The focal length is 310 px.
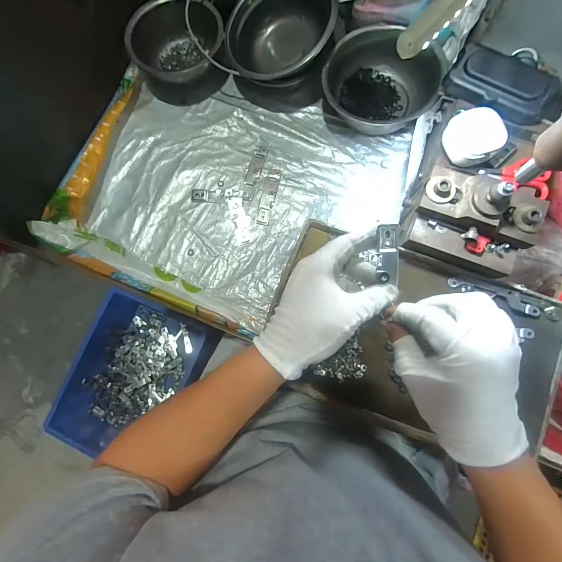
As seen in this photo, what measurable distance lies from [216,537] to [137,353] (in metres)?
0.990

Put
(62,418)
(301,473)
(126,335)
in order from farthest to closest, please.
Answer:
(126,335) > (62,418) > (301,473)

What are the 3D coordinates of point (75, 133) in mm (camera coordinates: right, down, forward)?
(-308, -220, 457)

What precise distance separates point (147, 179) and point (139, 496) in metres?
0.419

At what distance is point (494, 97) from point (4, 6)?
54.6 centimetres

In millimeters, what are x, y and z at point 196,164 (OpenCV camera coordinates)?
(-134, -184, 482)

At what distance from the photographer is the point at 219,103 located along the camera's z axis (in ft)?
1.622

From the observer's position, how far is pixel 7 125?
14.53 inches

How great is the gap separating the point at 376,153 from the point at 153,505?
1.673 ft

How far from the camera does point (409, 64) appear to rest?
1.522ft

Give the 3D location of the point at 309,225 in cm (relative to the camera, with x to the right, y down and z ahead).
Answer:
(3.5, -6.9, 37.8)

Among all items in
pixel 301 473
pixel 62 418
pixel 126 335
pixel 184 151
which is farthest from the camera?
pixel 126 335

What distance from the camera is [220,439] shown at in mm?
291

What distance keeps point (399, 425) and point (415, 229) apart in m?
0.214

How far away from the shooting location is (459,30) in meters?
0.415

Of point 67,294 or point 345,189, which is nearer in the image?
point 345,189

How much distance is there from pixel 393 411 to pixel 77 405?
3.429 feet

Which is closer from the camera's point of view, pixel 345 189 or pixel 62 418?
pixel 345 189

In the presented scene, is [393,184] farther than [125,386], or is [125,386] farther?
[125,386]

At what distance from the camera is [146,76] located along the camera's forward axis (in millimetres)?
514

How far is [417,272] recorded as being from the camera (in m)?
0.363

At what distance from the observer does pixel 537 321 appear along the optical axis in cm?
33.4

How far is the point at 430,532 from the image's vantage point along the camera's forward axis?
0.779ft
